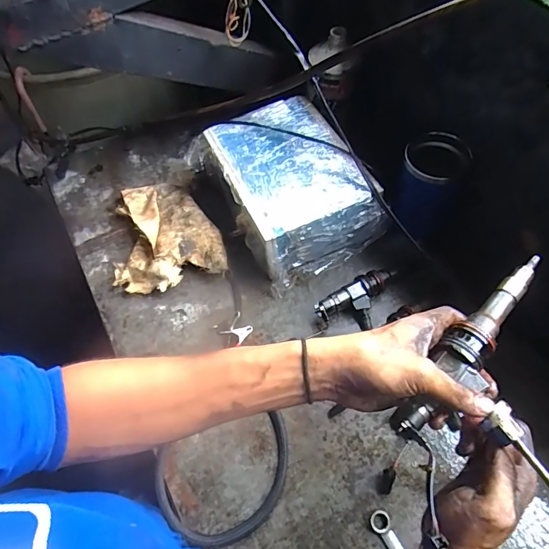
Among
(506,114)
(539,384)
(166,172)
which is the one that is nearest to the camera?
(506,114)

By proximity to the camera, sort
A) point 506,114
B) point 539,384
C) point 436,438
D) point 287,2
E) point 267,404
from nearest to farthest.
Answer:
point 267,404, point 506,114, point 436,438, point 539,384, point 287,2

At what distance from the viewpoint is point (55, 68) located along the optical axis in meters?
0.931

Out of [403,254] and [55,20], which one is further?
[403,254]

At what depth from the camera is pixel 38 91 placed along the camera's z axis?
0.971m

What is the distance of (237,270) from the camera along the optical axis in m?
0.680

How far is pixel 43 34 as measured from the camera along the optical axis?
0.518 metres

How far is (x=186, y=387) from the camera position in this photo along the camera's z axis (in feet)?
1.102

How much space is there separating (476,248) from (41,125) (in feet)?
3.412

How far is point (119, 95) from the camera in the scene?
3.297ft

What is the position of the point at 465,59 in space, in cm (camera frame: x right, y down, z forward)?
(22.4, -25.2, 48.9)

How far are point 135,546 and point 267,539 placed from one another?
201 mm

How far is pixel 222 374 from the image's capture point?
335mm

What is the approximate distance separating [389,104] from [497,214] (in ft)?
0.754

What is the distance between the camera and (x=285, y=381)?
0.331 m

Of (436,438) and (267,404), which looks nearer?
(267,404)

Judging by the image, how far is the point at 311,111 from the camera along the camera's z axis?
681mm

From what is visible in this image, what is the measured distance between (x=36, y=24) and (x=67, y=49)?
0.199 feet

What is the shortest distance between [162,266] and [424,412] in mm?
448

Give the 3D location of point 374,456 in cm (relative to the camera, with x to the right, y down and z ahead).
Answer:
(12.6, 23.0, 52.6)

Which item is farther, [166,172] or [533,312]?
[166,172]

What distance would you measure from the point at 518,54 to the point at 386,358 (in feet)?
1.176

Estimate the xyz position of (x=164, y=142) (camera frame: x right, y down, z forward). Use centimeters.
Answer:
(-21.8, -26.2, 83.1)
